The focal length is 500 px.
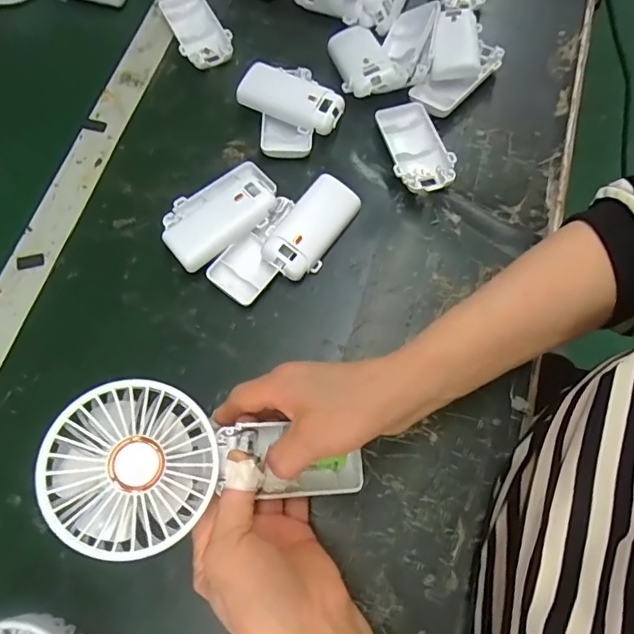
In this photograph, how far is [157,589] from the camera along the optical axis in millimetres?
331

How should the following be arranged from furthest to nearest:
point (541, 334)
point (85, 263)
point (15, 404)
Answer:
point (85, 263) > point (15, 404) > point (541, 334)

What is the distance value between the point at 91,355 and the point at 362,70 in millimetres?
337

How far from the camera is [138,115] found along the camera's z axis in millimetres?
483

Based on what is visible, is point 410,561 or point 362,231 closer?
point 410,561

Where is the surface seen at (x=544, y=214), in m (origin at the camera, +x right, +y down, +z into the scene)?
(0.192, -0.087, 0.420)

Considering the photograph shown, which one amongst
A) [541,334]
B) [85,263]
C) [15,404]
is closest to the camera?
[541,334]

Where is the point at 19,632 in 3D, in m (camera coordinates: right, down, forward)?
(-0.173, 0.184, 0.290)

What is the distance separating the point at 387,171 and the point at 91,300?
27.2cm

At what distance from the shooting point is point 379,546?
0.34 metres

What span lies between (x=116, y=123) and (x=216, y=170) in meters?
0.11

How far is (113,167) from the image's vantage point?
45.7 centimetres

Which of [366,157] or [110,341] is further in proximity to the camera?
[366,157]

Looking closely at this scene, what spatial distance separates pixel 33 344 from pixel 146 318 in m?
0.09

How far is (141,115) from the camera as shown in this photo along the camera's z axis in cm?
48.4

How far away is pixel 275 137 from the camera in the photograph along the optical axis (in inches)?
17.65

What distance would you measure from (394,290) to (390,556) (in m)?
0.19

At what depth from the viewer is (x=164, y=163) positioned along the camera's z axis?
0.46m

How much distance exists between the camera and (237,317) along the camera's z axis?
40.3 cm

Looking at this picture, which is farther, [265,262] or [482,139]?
[482,139]

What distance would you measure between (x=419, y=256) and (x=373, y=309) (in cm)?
6.3

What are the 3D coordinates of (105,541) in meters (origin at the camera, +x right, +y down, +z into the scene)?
(-0.109, 0.116, 0.257)

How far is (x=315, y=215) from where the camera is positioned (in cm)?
40.3
